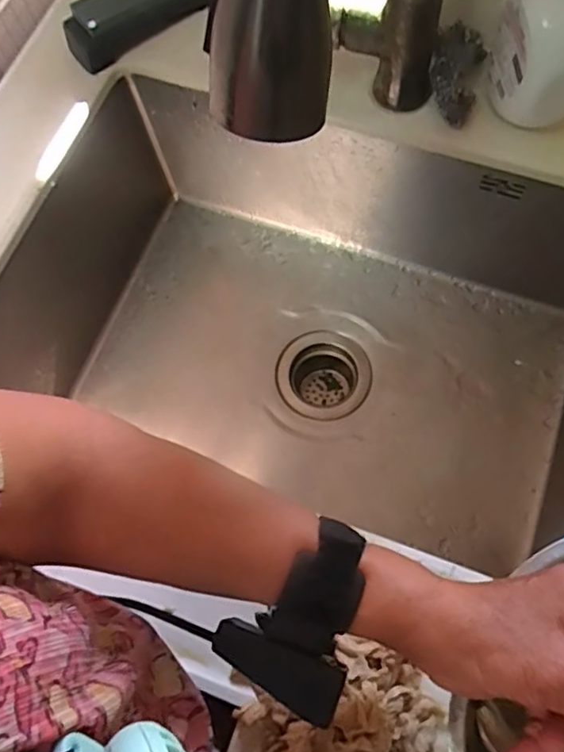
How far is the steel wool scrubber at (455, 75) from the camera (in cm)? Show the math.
Endpoints: (469, 26), (446, 123)
Actual size ≈ 8.5 cm
Apparent size = sqrt((469 - 446)^2 + (123 - 26)^2) = 100 px
Focal length ≈ 580 px
Distance = focal length * actual size / apparent size = 580 * 8.5 / 100 = 49.3 cm
